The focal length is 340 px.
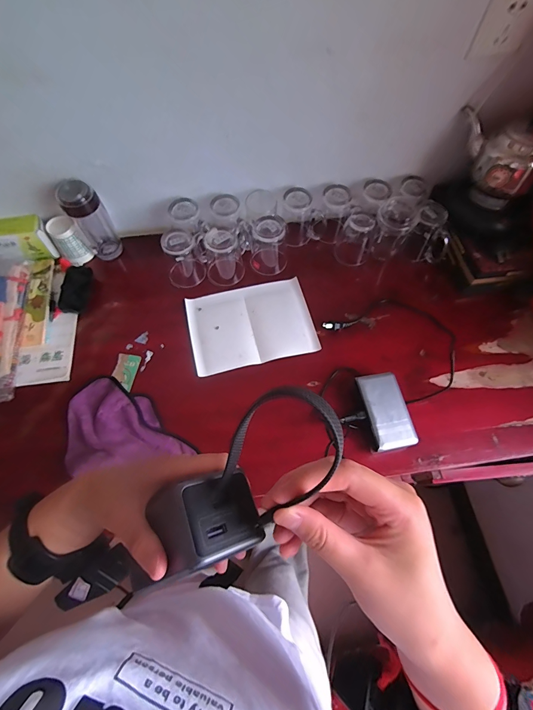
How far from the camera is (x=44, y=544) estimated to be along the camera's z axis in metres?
0.275

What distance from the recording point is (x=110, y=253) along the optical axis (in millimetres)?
751

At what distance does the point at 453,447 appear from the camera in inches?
22.71

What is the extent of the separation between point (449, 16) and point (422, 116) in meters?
0.135

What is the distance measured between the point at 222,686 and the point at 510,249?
78.2 cm

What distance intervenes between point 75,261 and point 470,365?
2.750 ft

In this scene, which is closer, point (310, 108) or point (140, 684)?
point (140, 684)

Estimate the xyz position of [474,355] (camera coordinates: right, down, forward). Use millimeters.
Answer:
(402, 2, 650)

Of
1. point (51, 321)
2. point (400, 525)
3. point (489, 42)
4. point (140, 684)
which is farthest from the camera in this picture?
point (51, 321)

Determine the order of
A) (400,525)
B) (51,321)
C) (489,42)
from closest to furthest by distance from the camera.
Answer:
(400,525), (489,42), (51,321)

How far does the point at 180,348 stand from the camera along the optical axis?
2.158 feet

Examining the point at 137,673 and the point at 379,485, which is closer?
the point at 379,485

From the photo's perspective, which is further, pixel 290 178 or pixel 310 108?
pixel 290 178

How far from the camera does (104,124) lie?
1.878 feet

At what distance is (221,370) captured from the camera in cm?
64.0

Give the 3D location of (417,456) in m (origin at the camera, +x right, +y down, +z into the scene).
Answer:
(0.256, 0.172, 0.569)

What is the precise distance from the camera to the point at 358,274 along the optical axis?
76.5cm

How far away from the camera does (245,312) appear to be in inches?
27.35

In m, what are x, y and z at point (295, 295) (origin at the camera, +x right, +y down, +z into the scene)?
(0.061, -0.125, 0.706)

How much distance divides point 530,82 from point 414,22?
9.27 inches

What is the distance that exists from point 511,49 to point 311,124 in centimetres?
32.4

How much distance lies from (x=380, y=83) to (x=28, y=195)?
2.599 ft

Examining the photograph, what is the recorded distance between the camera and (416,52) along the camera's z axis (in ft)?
1.785
